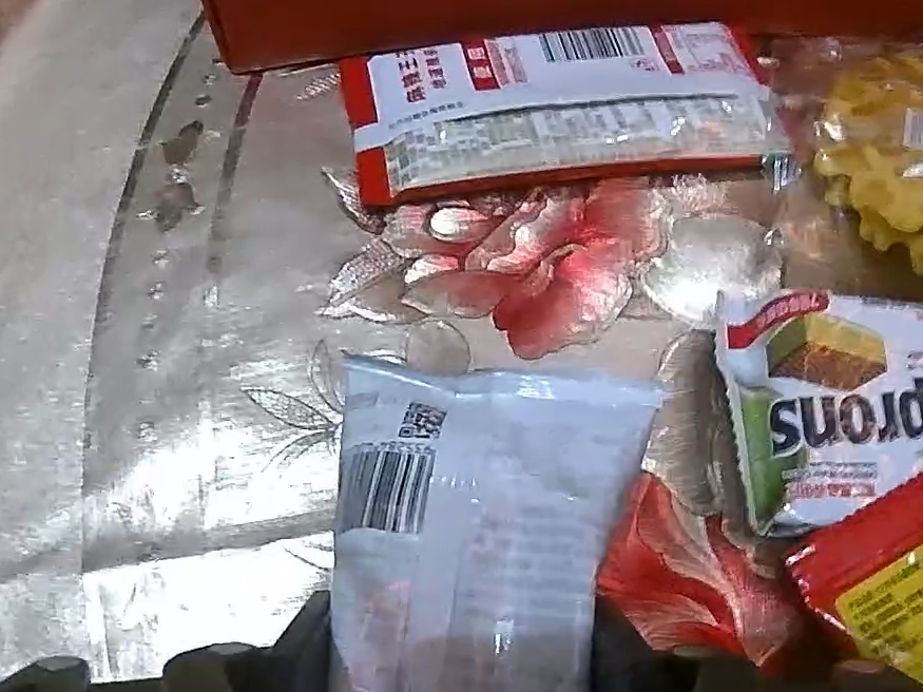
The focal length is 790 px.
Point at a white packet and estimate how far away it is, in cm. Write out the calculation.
Pixel: (481, 488)
Endpoints: (331, 589), (592, 622)
Size in pixels = sqrt((592 - 331)^2 + (622 - 589)^2) = 263 px
True size: about 4.6 cm
Distance from the camera = focal length * true size / size in pixels = 790 * 4.6 / 263 = 13.8 cm
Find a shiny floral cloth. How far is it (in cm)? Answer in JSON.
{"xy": [88, 265], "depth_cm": 20.1}
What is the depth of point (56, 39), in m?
0.244
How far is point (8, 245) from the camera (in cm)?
20.4
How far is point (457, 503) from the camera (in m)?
0.142
